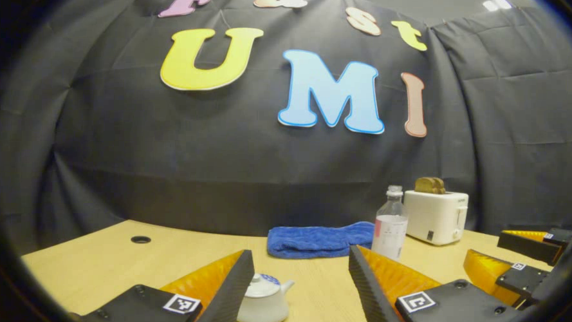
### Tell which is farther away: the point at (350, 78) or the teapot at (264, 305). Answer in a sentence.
It's the point at (350, 78).

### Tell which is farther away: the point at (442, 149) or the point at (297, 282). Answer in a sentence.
It's the point at (442, 149).

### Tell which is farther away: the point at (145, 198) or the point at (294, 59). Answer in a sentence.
It's the point at (294, 59).

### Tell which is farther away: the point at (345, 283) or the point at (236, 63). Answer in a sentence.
It's the point at (236, 63).

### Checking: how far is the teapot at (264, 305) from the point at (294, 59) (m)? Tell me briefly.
0.766 meters

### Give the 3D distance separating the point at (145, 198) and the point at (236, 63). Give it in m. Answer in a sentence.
It's about 0.585 meters.

